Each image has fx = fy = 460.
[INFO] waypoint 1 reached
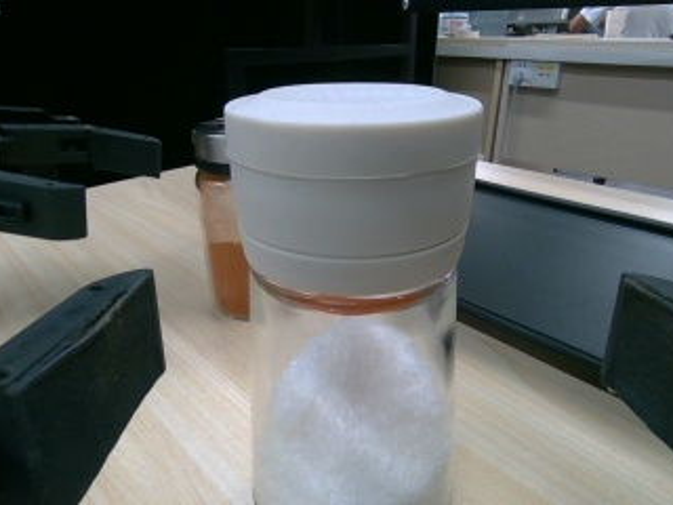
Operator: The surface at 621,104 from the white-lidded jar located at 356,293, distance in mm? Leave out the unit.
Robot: 1676
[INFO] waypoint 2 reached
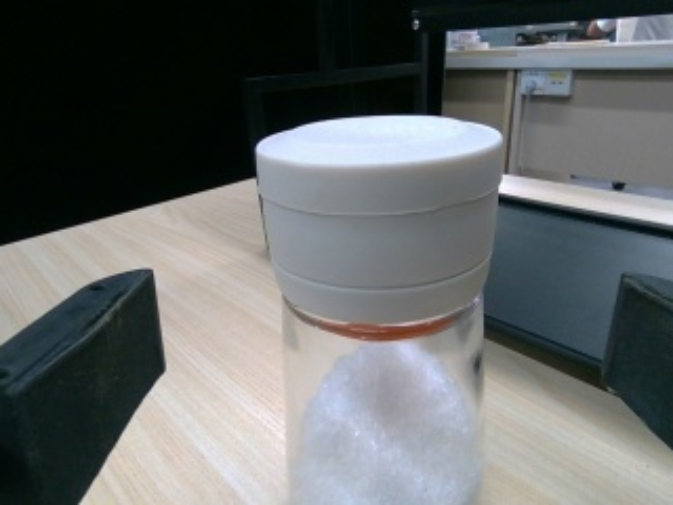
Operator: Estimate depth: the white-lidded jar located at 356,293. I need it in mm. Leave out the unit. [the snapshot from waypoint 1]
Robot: 100
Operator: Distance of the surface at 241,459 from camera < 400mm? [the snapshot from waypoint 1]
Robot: yes
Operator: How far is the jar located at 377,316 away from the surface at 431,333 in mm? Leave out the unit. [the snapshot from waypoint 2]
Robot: 15
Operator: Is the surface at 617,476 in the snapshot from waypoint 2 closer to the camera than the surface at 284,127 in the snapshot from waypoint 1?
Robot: no
